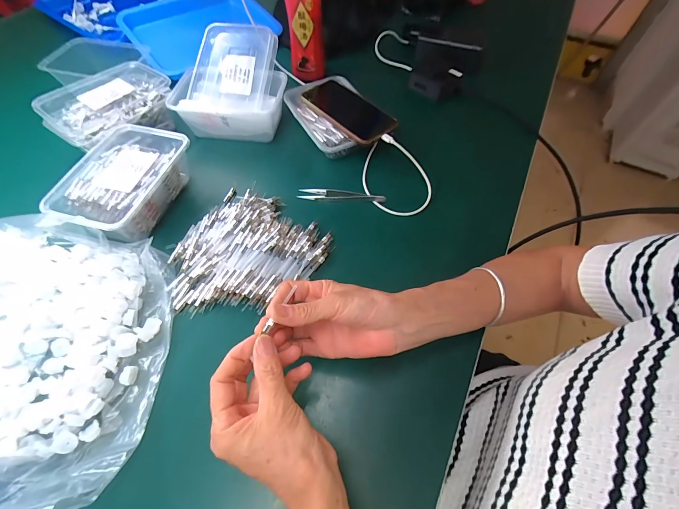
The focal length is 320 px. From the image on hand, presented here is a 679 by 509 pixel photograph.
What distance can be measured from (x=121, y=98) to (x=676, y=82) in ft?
6.462

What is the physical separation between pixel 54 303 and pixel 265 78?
446 mm

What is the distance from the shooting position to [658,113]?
1417 millimetres

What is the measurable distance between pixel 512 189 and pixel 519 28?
707mm

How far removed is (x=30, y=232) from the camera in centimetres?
42.2

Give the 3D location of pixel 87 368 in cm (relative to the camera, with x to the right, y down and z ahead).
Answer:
(-25.9, 11.7, 33.3)

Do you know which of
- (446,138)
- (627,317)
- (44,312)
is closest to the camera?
(627,317)

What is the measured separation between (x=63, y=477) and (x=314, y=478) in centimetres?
22.5

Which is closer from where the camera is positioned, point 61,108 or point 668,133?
point 61,108

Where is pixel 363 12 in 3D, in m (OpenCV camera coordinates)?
(0.059, -0.586, 0.787)

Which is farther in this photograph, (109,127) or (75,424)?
(109,127)

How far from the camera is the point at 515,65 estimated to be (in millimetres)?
1152

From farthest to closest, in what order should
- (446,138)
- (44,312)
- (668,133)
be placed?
(668,133) → (446,138) → (44,312)

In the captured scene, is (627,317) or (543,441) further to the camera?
(627,317)

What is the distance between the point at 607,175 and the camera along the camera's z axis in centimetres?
161.7

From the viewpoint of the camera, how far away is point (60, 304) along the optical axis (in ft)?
1.228

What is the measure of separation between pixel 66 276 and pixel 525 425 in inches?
20.24

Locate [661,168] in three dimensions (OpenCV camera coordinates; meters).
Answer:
(1.549, -0.414, 1.557)

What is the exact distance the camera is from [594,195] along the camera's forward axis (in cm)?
166.6

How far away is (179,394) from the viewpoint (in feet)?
1.092

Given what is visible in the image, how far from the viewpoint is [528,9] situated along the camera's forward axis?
0.995m

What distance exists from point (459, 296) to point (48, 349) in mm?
441

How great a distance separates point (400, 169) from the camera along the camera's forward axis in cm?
49.9
